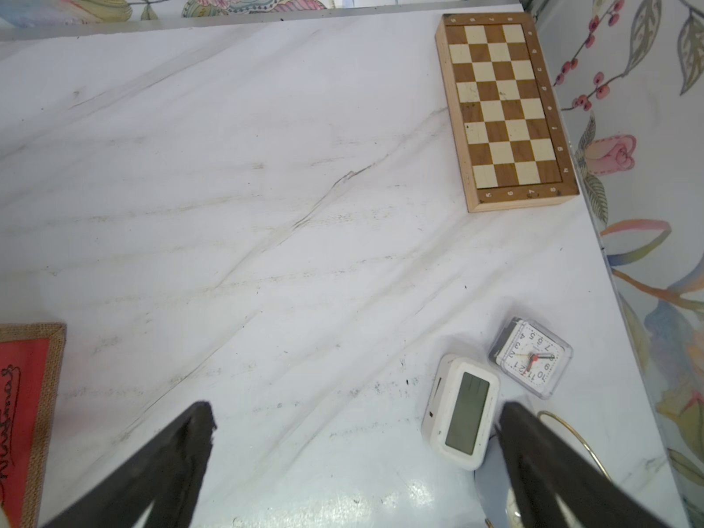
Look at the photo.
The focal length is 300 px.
Prompt: In this picture, how far from the camera is the surface at 511,90 (inches)? No need to be exact.
Response: 14 inches

Prompt: In this picture, how far from the camera is the surface at 429,66 (inches)? No need to be exact.
Response: 15 inches

Prompt: In this picture, how far from the camera is the surface at 553,441 (inches)? No need to be exact.
Response: 3 inches

Prompt: In this picture, how far from the camera is the surface at 532,469 (inches)? No need to be exact.
Response: 3 inches

